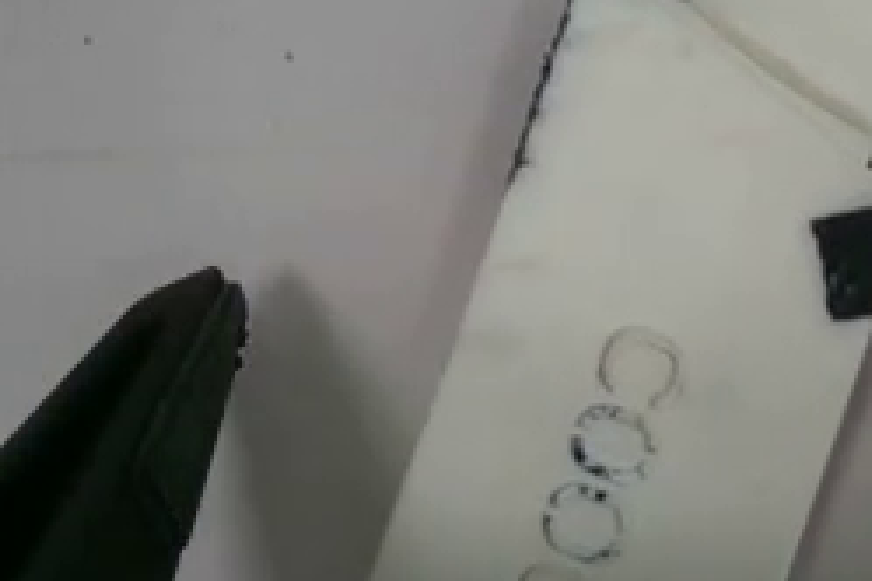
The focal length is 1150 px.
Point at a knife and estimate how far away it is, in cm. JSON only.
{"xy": [653, 365], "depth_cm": 11.7}
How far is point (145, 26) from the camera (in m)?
0.134
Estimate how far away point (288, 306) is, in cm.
13.5
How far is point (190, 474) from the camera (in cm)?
10.9
